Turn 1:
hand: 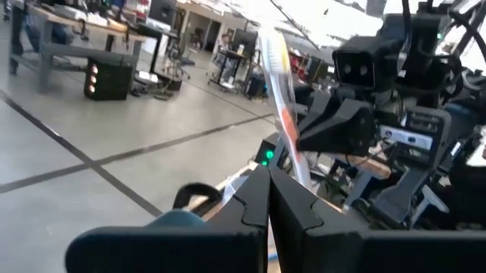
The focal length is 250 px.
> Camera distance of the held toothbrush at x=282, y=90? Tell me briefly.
It's roughly 0.6 ft from the lens.
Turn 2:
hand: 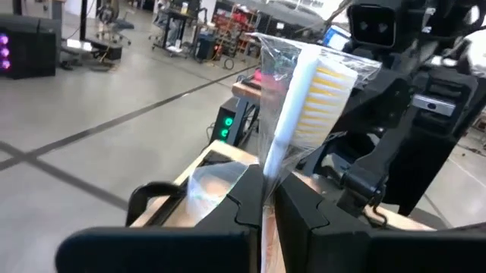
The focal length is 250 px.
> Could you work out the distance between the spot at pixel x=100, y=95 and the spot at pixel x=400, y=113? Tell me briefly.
10.5 ft or so.
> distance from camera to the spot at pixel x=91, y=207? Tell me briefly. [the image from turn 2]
Approximately 4.7 ft.
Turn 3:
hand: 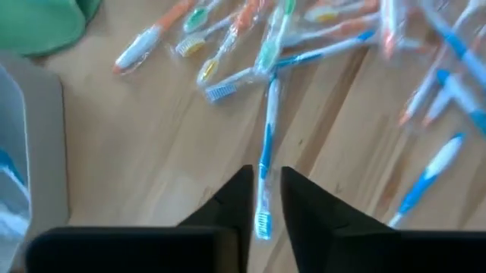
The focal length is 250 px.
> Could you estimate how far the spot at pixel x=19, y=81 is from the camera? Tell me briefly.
That's 0.7 ft.
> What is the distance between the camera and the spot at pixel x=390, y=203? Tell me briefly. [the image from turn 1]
The spot at pixel x=390, y=203 sits about 1.8 ft away.
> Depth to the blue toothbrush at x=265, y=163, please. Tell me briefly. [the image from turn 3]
Looks like 0.9 ft.
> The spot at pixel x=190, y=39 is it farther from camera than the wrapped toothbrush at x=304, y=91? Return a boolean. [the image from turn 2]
true
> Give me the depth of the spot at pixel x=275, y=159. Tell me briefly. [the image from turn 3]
Roughly 0.9 ft.
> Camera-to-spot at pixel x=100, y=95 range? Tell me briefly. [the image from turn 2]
Somewhere near 9.2 ft.
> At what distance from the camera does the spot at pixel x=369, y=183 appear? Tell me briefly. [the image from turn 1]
5.1 ft, roughly.
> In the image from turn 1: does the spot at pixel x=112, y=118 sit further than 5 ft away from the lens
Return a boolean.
true
